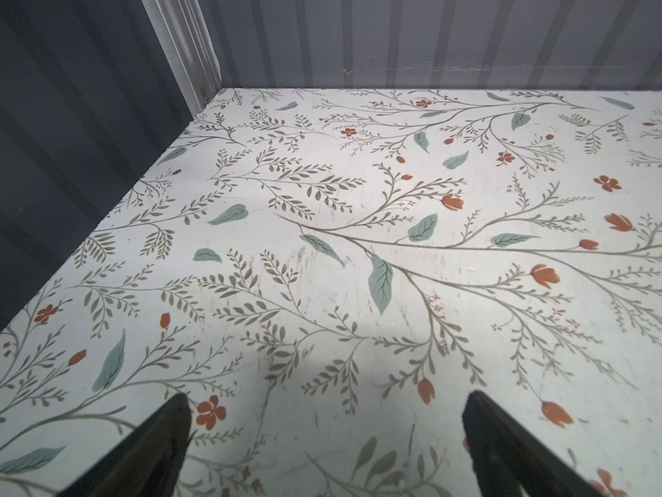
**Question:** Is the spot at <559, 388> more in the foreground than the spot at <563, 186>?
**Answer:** Yes.

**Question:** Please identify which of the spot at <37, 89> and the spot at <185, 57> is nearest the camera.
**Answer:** spot at <37, 89>

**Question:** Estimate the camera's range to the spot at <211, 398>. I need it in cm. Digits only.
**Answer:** 14.3

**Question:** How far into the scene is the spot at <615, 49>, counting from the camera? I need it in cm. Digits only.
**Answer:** 30.5

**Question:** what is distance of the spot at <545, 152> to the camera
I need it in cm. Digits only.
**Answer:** 24.1

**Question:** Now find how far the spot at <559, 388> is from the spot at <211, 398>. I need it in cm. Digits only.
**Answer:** 17.2

